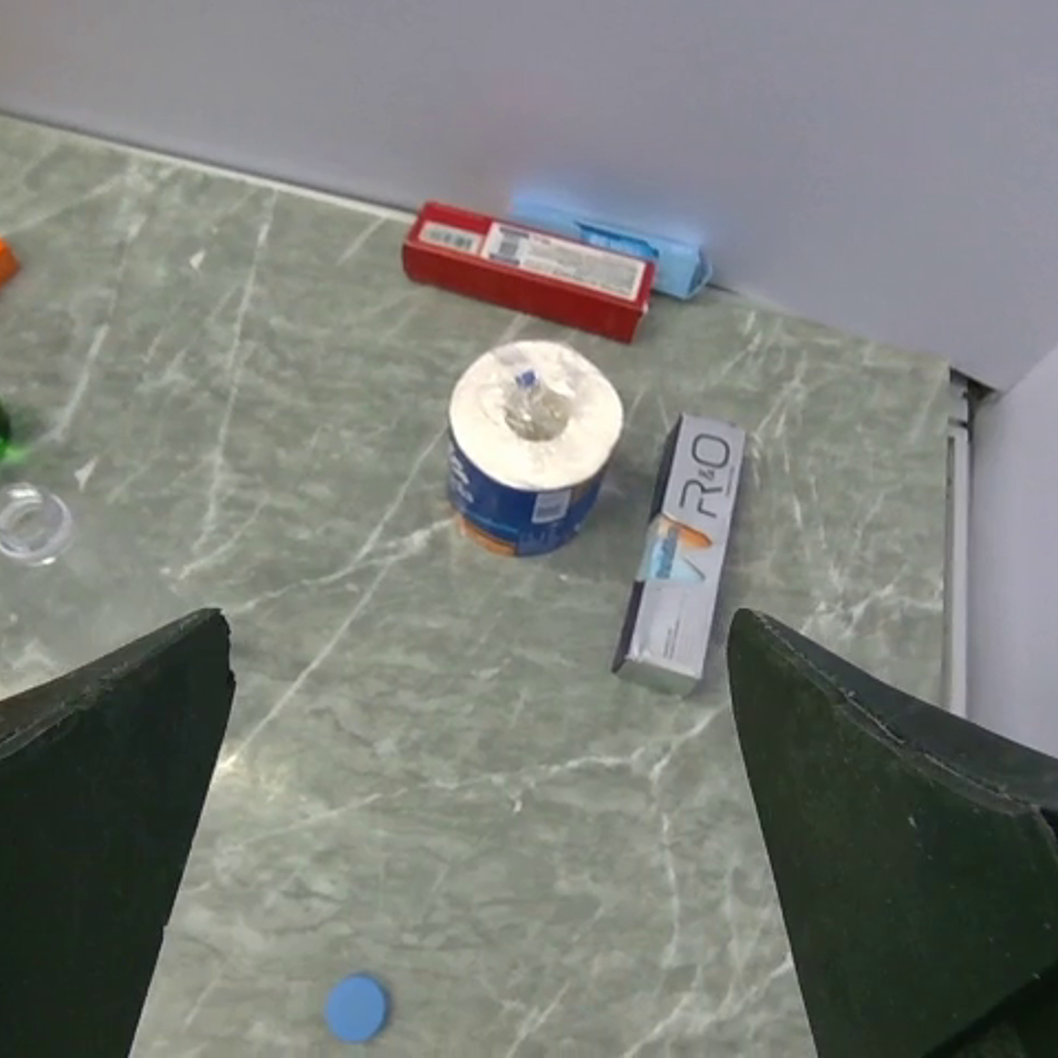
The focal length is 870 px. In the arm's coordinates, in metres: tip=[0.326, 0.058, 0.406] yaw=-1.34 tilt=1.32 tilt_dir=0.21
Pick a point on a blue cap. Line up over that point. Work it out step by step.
Blue cap: pixel (355, 1008)
Going straight down, the gripper lands at: (452, 845)
Error right in the picture ≈ -0.050 m
Error up in the picture ≈ -0.086 m
Picture right, in the arm's axes = (cos(yaw), sin(yaw)) = (cos(-1.34), sin(-1.34)) = (0.229, -0.973)
Picture up, in the arm's axes = (-sin(yaw), cos(yaw)) = (0.973, 0.229)
Move = error right × picture right + error up × picture up = -0.050 × (0.229, -0.973) + (-0.086) × (0.973, 0.229) = (-0.095, 0.029) m
New position = tip + move = (0.326, 0.058) + (-0.095, 0.029) = (0.231, 0.087) m
Distance to move = √((-0.095)² + 0.029²) = 0.099 m
Lined up before moving (within 0.02 m)? 0.099 ≥ 0.02, so no
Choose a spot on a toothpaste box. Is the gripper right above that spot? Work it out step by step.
Toothpaste box: pixel (660, 655)
Going straight down, the gripper lands at: (452, 845)
Error right in the picture ≈ 0.123 m
Error up in the picture ≈ 0.109 m
Picture right, in the arm's axes = (cos(yaw), sin(yaw)) = (cos(-1.34), sin(-1.34)) = (0.229, -0.973)
Picture up, in the arm's axes = (-sin(yaw), cos(yaw)) = (0.973, 0.229)
Move = error right × picture right + error up × picture up = 0.123 × (0.229, -0.973) + 0.109 × (0.973, 0.229) = (0.134, -0.095) m
New position = tip + move = (0.326, 0.058) + (0.134, -0.095) = (0.460, -0.037) m
Distance to move = √(0.134² + (-0.095)²) = 0.164 m
Lined up (within 0.02 m)? 0.164 ≥ 0.02, so no
